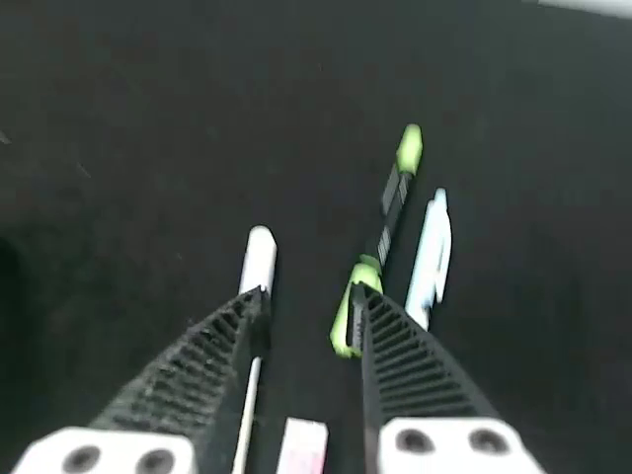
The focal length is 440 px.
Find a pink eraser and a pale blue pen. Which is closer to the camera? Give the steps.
Pink eraser: pixel (301, 444), depth ≈ 18.4 cm
Pale blue pen: pixel (431, 255), depth ≈ 23.0 cm
Depths: 18.4 < 23.0
Closer: pink eraser
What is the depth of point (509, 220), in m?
0.249
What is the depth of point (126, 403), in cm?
8.5
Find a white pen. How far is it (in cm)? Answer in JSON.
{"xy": [257, 262], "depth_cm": 22.3}
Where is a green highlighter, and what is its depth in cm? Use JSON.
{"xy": [391, 209], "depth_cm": 24.4}
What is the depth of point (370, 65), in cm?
29.2
